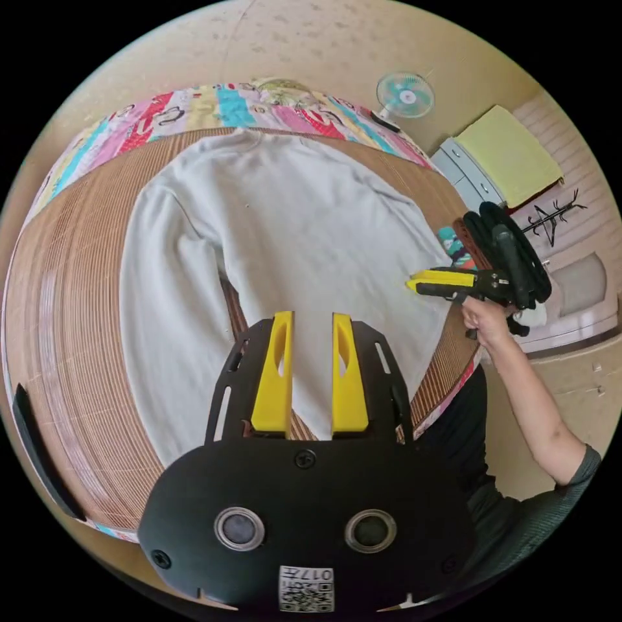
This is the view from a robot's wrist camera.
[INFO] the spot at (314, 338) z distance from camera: 0.269 m
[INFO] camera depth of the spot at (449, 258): 0.474 m
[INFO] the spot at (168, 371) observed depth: 0.188 m
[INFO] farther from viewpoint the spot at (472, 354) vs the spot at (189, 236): the spot at (472, 354)
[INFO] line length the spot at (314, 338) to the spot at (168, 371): 0.211 m
